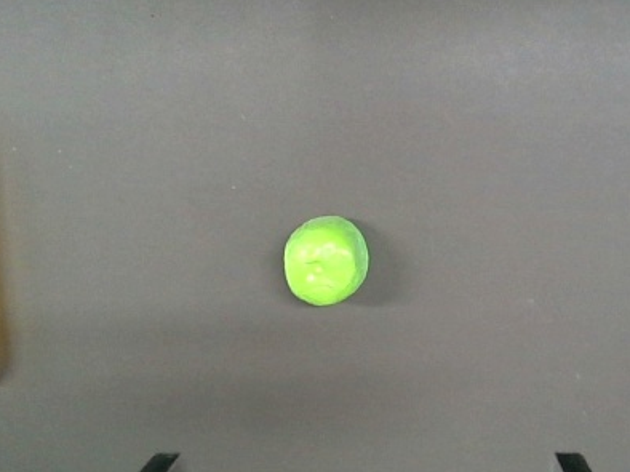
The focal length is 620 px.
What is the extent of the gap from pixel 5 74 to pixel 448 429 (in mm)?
525

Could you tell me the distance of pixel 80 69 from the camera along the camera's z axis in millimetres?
589

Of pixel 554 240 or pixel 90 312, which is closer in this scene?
pixel 554 240

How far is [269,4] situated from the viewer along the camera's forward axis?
1.814 feet

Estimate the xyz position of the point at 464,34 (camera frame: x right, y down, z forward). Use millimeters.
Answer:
(130, -174, 528)

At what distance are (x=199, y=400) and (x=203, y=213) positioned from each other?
0.185 meters

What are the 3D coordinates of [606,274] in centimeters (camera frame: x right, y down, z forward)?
(26.7, 3.5, 53.6)

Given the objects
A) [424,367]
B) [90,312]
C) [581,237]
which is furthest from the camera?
[90,312]

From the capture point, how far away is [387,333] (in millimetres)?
579

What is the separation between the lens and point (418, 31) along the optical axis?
1.754ft

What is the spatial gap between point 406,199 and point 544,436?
0.265 m

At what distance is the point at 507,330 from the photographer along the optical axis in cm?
55.9

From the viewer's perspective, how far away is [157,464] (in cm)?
14.8

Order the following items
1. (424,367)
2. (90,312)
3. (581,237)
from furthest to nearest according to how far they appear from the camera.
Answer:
(90,312) → (424,367) → (581,237)

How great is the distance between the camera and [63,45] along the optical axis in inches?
23.19

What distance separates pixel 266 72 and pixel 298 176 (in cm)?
9.5

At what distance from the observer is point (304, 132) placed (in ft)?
1.849

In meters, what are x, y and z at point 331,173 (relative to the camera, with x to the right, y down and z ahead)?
(0.016, -0.056, 0.565)

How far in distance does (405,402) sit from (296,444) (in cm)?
11.6

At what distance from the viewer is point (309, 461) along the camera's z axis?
0.611 metres

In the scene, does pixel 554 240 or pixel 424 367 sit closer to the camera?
pixel 554 240

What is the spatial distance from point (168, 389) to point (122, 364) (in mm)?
51
